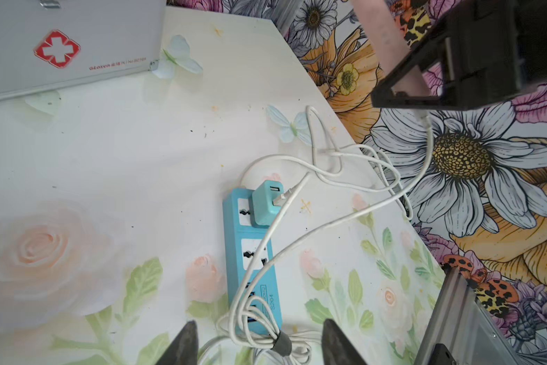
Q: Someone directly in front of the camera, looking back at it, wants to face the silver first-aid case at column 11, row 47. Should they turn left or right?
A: Right.
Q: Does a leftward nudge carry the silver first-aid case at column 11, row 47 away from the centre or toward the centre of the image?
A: Away from the centre.
